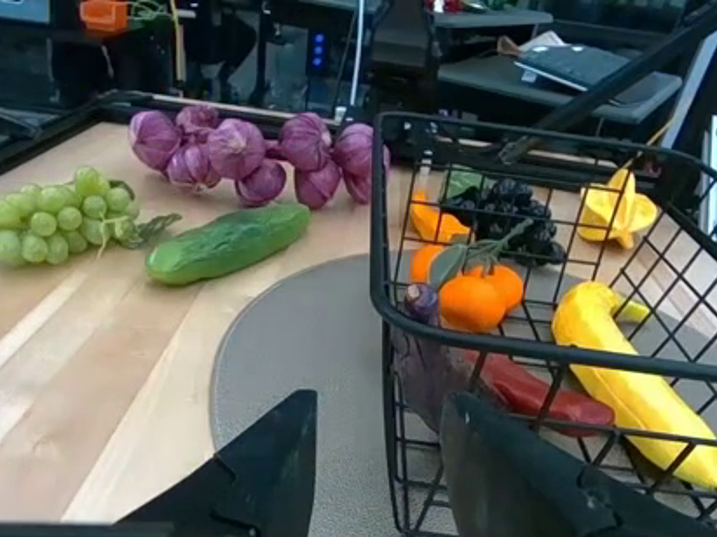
> Can you tell how far the red pepper at [522, 389] is from the camera?
(1) 30.9 cm
(2) 58.6 cm
1
> how far left or right do the fingers have to go to be in line with the red pepper at [522, 389]
(1) 9.4 cm to the right
(2) 9.4 cm to the left
1
